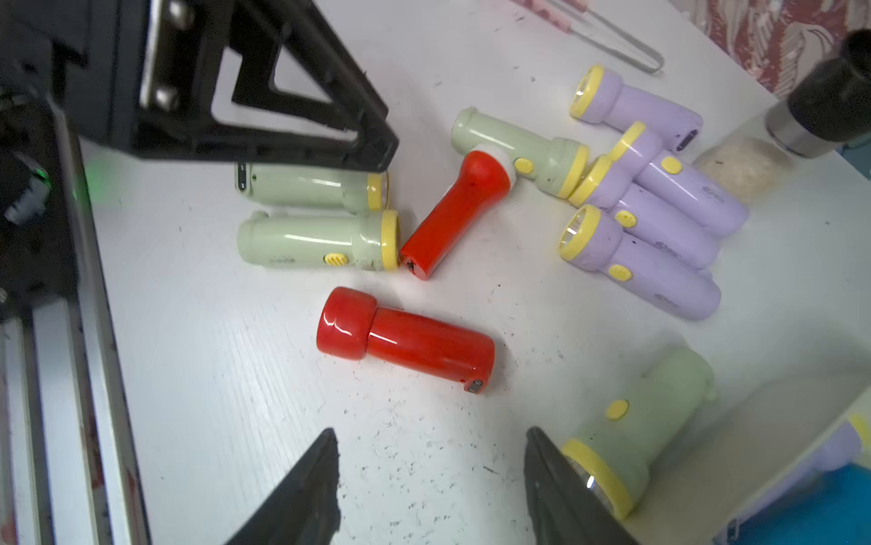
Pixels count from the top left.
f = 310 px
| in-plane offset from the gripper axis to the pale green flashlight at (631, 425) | 12.7 cm right; 8.4 cm down |
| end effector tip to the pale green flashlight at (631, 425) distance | 16.9 cm |
